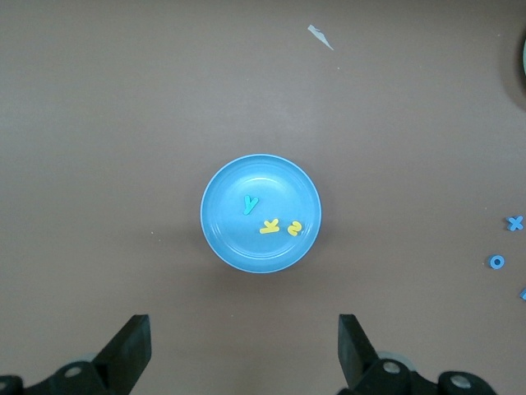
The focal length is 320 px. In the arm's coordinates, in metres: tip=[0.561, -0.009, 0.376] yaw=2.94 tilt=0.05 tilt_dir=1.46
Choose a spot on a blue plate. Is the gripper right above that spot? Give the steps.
Blue plate: pixel (260, 203)
Where the gripper would land: (258, 206)
Error right in the picture ≈ 0.003 m
Error up in the picture ≈ 0.005 m
Picture right, in the arm's axes = (cos(yaw), sin(yaw)) = (cos(2.94), sin(2.94)) = (-0.980, 0.200)
Picture up, in the arm's axes = (-sin(yaw), cos(yaw)) = (-0.200, -0.980)
Move = error right * picture right + error up * picture up = 0.003 * (-0.980, 0.200) + 0.005 * (-0.200, -0.980) = (-0.004, -0.004) m
New position = tip + move = (0.561, -0.009) + (-0.004, -0.004) = (0.557, -0.013) m
Length of the move = sqrt((-0.004)^2 + (-0.004)^2) = 0.006 m
Lined up (within 0.02 m)? 0.006 < 0.02, so yes
